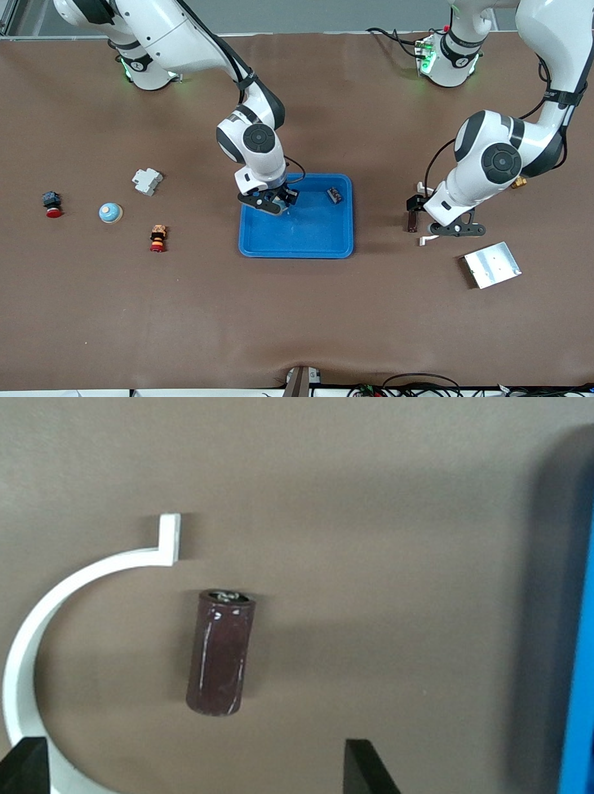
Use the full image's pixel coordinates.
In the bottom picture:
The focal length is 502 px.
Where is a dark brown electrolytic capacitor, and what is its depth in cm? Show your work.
Location: (225, 652)
Edge pixels: (211, 715), (228, 590)
Size in the image = sqrt((228 - 211)^2 + (715 - 590)^2) = 126 px
Actual size ≈ 6.6 cm
Depth = focal length * actual size / size in the image = 502 * 6.6 / 126 = 26.3 cm
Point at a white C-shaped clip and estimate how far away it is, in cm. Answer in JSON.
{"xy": [20, 686], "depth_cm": 26.6}
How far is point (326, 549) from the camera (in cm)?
27.1
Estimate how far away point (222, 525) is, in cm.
26.7
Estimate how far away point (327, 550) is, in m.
0.271
